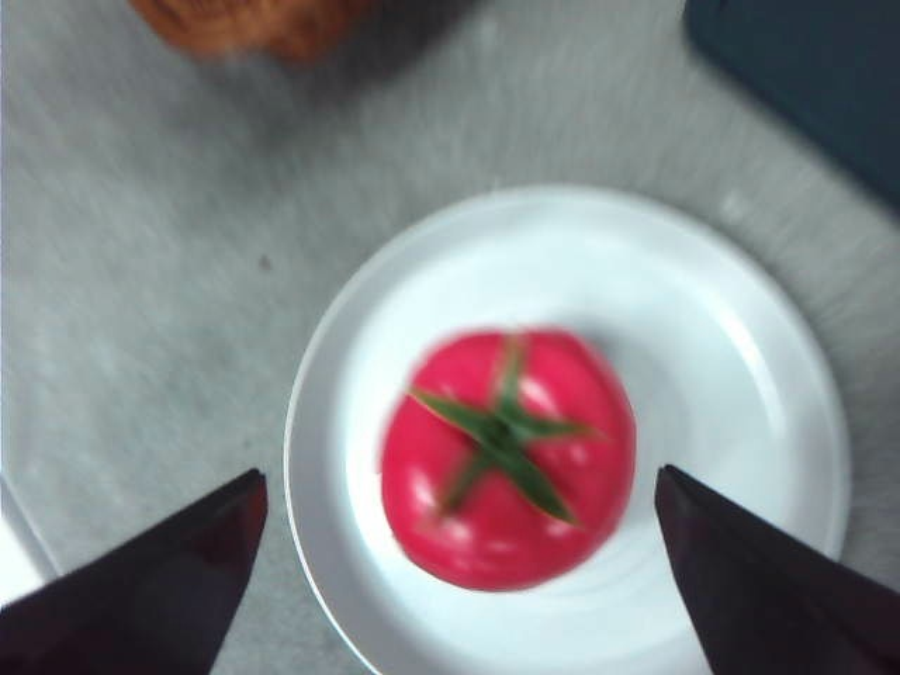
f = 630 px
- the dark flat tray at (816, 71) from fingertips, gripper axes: Right 0.126m, up 0.078m, forward 0.142m.
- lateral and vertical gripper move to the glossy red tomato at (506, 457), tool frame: Right 0.012m, down 0.021m.
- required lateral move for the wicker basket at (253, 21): Left.
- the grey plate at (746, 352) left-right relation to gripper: Right.
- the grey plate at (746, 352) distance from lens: 0.214m.
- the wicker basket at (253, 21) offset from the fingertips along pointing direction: 0.142m.
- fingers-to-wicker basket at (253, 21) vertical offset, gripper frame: Up 0.094m.
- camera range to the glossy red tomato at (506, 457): 0.173m.
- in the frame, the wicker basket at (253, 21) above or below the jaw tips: Above.
